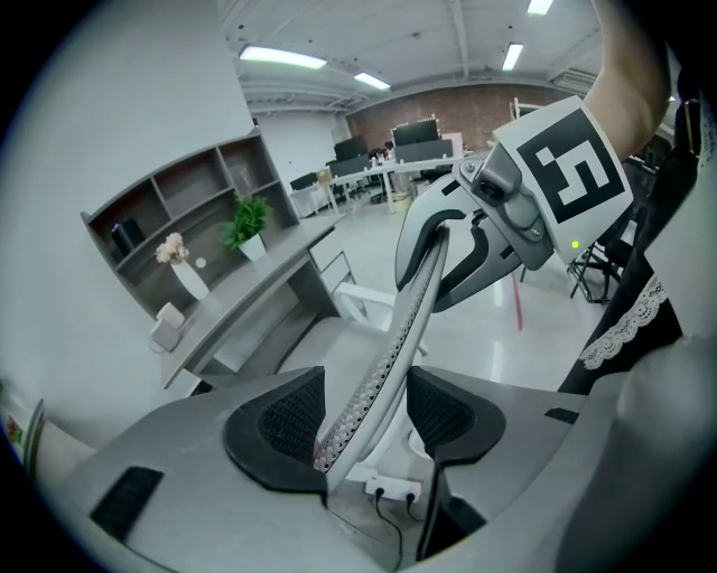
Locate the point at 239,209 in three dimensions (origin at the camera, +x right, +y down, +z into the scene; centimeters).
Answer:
(-50.7, -31.7, 58.0)

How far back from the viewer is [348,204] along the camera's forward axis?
352.6 centimetres

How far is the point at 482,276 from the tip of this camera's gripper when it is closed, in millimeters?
111

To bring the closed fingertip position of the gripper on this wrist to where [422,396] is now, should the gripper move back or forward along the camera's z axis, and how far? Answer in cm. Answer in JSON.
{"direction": "back", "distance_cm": 3.8}

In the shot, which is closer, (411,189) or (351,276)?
(351,276)

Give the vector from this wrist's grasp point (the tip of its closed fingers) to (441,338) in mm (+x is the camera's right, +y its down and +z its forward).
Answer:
(457, 251, 799)

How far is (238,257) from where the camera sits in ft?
2.553

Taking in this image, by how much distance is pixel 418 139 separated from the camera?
5.655ft

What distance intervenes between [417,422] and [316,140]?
16.749 ft

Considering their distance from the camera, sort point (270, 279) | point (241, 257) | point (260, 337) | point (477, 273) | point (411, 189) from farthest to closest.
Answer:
point (411, 189), point (260, 337), point (241, 257), point (270, 279), point (477, 273)

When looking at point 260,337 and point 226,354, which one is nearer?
point 226,354

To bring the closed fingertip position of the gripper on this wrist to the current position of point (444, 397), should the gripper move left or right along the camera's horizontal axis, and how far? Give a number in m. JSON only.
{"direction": "right", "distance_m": 0.025}

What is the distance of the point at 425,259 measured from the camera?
146 mm

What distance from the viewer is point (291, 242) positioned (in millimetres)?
717

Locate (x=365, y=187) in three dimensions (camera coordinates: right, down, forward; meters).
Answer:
(0.102, -2.430, 3.833)

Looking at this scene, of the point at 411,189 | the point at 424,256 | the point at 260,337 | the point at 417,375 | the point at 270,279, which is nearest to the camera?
the point at 417,375

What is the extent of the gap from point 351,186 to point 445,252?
13.203 feet

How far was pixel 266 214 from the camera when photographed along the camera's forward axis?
0.669m

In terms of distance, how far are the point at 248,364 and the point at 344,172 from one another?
2.894 m

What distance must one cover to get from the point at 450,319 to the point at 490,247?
100.5 cm

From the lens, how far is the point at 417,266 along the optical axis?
0.492 feet

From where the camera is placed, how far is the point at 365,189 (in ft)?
12.646

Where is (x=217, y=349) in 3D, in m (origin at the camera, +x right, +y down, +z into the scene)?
(-0.461, 0.205, 0.431)

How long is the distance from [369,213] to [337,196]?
1.383m

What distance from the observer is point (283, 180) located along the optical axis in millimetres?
3060

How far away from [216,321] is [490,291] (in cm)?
146.3

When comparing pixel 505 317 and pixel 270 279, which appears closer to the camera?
pixel 270 279
